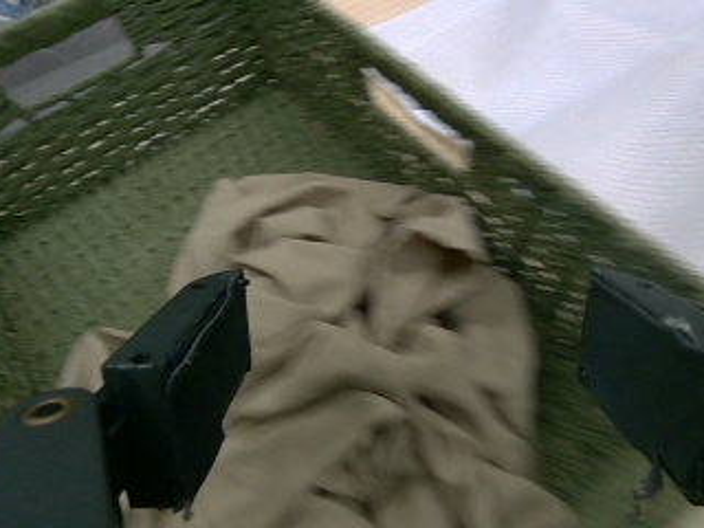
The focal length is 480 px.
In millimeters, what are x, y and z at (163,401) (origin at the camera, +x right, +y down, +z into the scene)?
(-26, 19, 66)

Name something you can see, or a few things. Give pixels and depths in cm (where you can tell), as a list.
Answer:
- tan cloth (375,364)
- green woven basket (78,144): 35.3 cm

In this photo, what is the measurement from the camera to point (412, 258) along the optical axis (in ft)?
0.86

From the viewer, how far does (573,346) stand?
25.8cm

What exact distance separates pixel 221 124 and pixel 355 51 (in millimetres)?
148

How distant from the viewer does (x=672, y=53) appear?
1.185ft

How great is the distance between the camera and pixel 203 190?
35.4 cm

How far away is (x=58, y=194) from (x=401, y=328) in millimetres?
283

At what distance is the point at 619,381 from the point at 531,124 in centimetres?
30.2

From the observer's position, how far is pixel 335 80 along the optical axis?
1.046 feet

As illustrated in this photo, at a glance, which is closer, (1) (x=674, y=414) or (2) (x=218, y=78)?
(1) (x=674, y=414)

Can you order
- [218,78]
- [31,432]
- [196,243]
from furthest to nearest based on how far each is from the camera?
1. [218,78]
2. [196,243]
3. [31,432]

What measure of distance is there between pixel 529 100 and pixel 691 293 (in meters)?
0.23

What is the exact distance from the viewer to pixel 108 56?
338mm

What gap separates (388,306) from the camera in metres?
0.25

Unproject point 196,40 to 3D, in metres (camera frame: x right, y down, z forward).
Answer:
(-0.114, -0.165, 0.358)

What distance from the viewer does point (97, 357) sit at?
278mm

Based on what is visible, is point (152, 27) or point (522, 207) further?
point (152, 27)
